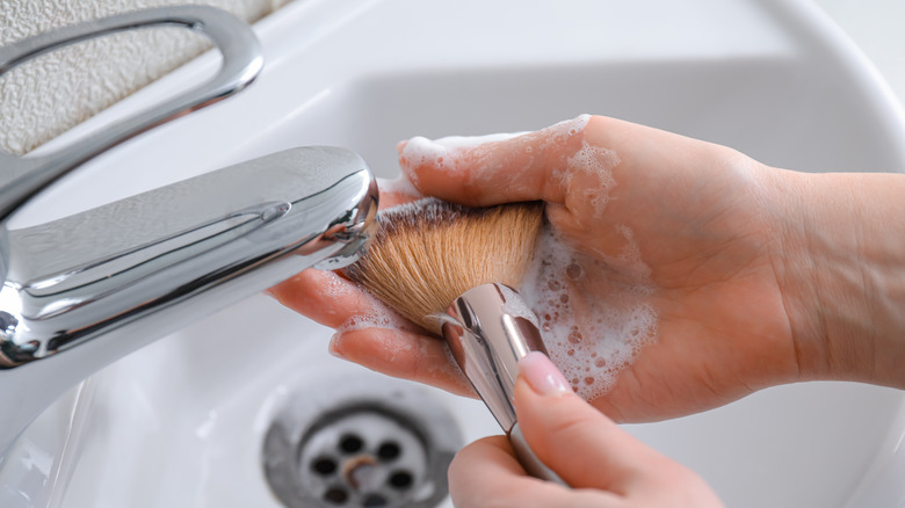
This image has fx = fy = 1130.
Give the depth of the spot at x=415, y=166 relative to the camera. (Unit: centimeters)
39.5
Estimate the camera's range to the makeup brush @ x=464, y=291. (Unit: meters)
0.362
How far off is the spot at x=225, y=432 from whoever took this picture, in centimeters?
41.1
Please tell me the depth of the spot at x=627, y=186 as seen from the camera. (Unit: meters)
0.380
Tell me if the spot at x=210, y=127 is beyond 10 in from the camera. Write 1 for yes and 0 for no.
1
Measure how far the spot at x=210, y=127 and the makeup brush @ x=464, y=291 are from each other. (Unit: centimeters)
11.3
